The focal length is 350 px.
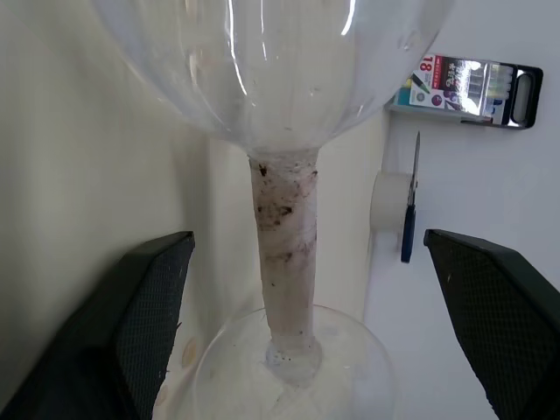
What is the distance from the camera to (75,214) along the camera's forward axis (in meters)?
0.071

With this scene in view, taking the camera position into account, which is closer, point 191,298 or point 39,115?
point 39,115

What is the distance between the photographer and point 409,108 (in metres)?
0.428

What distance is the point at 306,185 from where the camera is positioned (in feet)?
0.277

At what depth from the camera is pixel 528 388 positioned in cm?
6.3

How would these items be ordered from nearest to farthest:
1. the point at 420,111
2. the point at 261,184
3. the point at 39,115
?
the point at 39,115, the point at 261,184, the point at 420,111

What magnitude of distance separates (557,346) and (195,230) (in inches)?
3.67

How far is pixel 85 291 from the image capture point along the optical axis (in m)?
0.071

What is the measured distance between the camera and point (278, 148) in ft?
0.267

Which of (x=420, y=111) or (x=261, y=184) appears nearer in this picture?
(x=261, y=184)

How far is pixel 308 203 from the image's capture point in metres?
0.087

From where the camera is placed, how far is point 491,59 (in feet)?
1.528

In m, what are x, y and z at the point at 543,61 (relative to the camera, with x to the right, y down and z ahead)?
(0.351, -0.194, 0.444)

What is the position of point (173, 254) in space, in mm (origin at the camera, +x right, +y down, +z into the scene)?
(-25, 11, 86)

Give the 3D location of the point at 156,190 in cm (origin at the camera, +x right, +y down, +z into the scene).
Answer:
(-3.2, -0.5, 9.4)

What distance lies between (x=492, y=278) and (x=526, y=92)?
49.5cm

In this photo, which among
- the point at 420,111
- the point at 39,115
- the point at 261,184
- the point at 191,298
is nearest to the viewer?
the point at 39,115

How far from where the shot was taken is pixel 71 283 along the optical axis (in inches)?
2.72

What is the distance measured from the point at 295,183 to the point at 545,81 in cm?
52.8

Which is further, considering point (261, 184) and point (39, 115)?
point (261, 184)

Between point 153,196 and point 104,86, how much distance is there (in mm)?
30

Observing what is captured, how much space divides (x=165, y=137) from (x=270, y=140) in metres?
0.032
